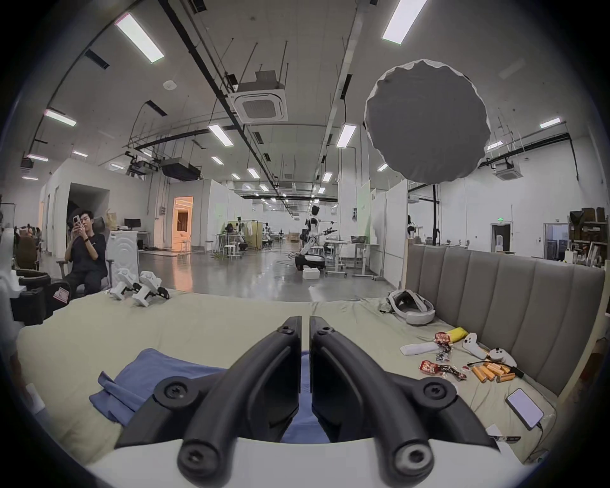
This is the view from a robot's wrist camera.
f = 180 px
the spot at <330, 165> behind the spot at <161, 331> (depth): 6.35 metres.
the spot at <168, 122> behind the spot at <194, 336> (depth): 3.47 metres.
the spot at <257, 230> behind the spot at <363, 177> (depth): 1.06 metres.
the spot at <202, 177> camera range: 6.51 metres.
Euclidean distance the spot at <161, 331> to the spot at <257, 230>: 6.69 metres.
point-to-point distance the spot at <363, 177>–the spot at <330, 165>: 1.60 metres.
